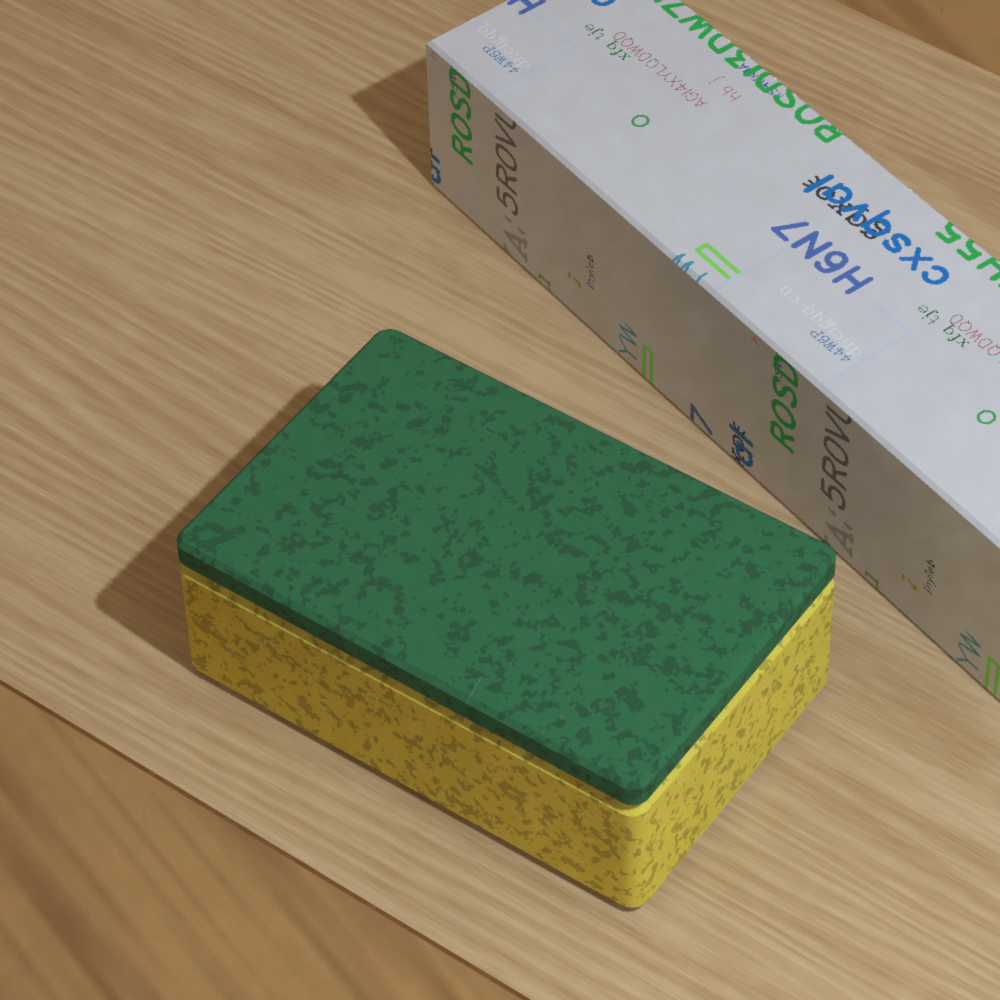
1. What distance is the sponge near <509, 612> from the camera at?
25.2 inches
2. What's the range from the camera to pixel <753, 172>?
27.7 inches
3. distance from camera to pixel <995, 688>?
26.4 inches
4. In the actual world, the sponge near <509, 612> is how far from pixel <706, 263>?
3.3 inches
